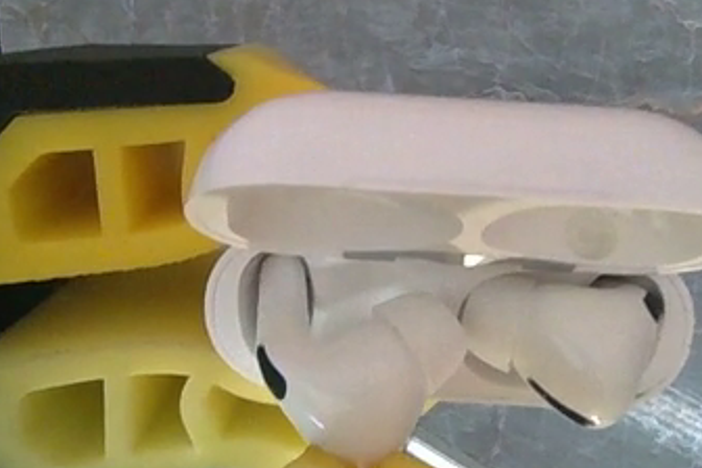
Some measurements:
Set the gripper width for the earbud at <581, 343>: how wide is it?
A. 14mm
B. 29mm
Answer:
A
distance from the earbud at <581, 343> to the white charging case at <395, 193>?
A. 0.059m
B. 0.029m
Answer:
B
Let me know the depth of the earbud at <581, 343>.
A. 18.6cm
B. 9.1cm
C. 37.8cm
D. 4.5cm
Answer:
B
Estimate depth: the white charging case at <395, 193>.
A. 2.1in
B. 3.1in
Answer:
B
